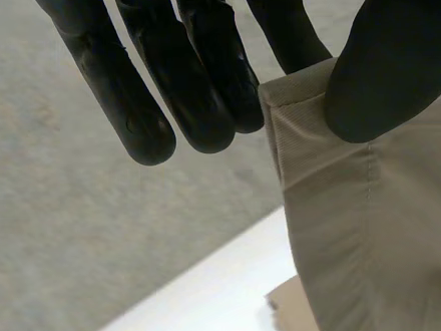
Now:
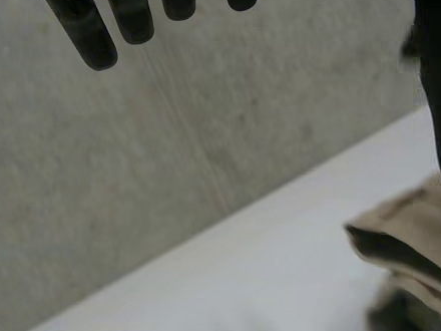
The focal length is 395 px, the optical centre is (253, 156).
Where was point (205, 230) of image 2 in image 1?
[239, 234]
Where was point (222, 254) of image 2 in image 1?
[256, 255]
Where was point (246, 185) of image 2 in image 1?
[268, 195]
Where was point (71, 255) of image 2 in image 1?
[136, 262]
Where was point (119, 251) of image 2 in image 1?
[173, 256]
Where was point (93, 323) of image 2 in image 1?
[164, 314]
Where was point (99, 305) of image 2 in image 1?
[164, 300]
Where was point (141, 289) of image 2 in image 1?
[196, 286]
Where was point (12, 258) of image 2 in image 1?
[93, 268]
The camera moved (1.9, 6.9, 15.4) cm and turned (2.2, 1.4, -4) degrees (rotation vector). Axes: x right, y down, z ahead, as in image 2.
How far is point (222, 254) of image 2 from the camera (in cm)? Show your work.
In image 1: (256, 255)
Lens distortion: small
Corrected for the turn = (256, 255) rotated by (-2.2, -1.4, 4) degrees = (239, 271)
Shift in x = 239 - 222 = 17 px
Pixels from centre = 239 - 253 = -14 px
Depth = (focal length · move right - pixels from centre · move ahead) / shift = (395 · 1.9 - (-14) · 15.4) / 17 = (750.5 - (-215.6)) / 17 = 966.1 / 17 = 56.8 cm
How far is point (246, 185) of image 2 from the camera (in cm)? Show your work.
In image 1: (268, 195)
Lens distortion: small
Corrected for the turn = (268, 195) rotated by (-2.2, -1.4, 4) degrees = (255, 211)
Shift in y = 211 - 185 = 26 px
Pixels from centre = 211 - 156 = 55 px
Depth = (focal length · move down - pixels from centre · move ahead) / shift = (395 · 6.9 - 55 · 15.4) / 26 = (2725.5 - 847) / 26 = 1878.5 / 26 = 72.2 cm
